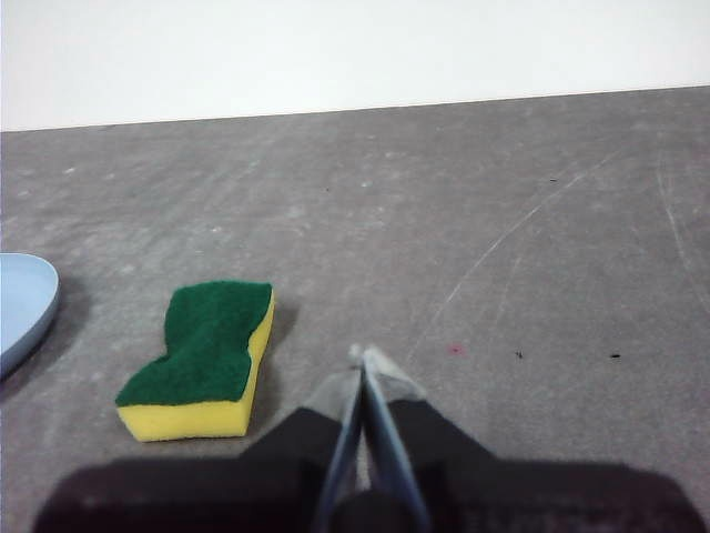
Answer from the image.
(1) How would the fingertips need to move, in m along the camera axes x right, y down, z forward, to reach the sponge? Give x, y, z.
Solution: (-0.086, 0.039, 0.122)
